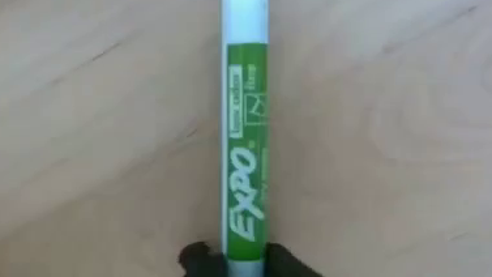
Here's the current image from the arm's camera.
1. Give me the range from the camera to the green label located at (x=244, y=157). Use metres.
I'd say 0.091 metres.
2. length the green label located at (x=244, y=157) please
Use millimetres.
Somewhere around 46 millimetres.
